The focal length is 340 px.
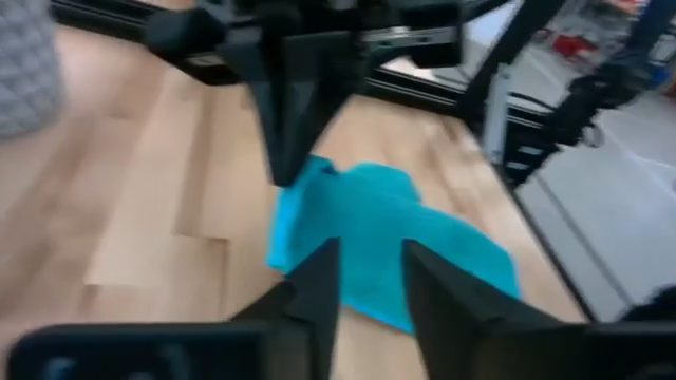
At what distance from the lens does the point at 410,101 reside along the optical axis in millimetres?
541

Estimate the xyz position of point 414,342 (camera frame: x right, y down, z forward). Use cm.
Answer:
(5.8, 11.8, 26.9)

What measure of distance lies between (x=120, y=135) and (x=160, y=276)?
0.151 m

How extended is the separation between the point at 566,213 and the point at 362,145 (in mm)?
2155

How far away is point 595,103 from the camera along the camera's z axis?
59.7 centimetres

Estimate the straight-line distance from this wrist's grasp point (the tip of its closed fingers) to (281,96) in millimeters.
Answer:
114

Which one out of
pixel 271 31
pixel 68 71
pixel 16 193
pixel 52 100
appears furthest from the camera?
pixel 68 71

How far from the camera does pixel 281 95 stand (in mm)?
187

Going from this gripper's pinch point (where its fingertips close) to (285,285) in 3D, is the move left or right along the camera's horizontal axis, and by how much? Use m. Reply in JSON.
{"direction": "left", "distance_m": 0.022}

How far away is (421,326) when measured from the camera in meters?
0.086

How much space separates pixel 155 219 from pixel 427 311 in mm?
247

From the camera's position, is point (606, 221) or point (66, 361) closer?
point (66, 361)

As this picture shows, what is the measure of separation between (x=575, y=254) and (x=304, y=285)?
2197 millimetres

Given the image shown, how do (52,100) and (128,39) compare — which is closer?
(52,100)

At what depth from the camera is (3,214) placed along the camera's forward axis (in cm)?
23.0

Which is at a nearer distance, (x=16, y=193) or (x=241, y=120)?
(x=16, y=193)

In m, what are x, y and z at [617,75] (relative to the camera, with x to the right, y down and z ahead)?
(0.457, -0.195, 0.559)

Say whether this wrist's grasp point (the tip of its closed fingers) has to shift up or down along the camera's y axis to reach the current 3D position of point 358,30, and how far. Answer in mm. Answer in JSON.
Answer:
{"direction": "up", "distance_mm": 103}

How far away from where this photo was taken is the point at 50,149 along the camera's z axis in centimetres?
27.5

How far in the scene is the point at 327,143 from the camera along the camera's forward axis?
1.334 feet

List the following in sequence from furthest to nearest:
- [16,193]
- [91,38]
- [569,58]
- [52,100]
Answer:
[569,58] → [91,38] → [52,100] → [16,193]

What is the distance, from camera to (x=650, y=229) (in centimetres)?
230.7

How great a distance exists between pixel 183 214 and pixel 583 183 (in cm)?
286.8

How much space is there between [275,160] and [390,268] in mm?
157

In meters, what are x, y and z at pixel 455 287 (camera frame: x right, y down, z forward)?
(0.024, 0.020, 0.071)

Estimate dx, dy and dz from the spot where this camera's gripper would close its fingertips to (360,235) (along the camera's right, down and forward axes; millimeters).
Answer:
(7, 18, 190)

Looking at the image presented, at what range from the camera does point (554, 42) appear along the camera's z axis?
504.6cm
